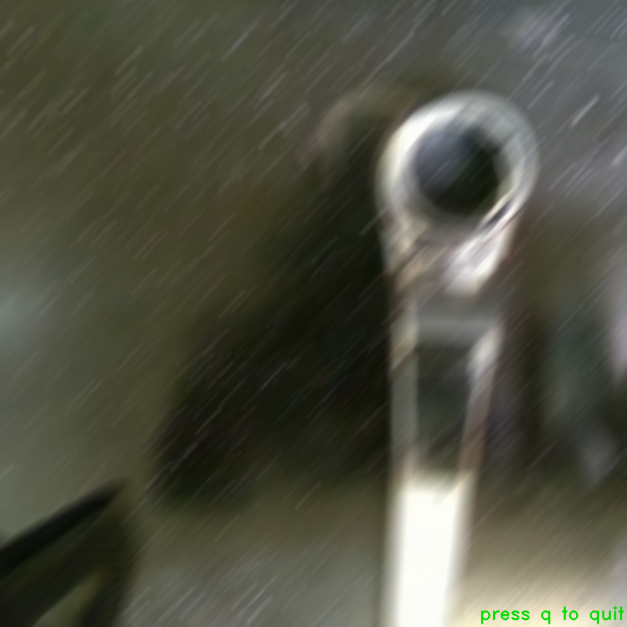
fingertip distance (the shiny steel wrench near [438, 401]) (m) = 0.024
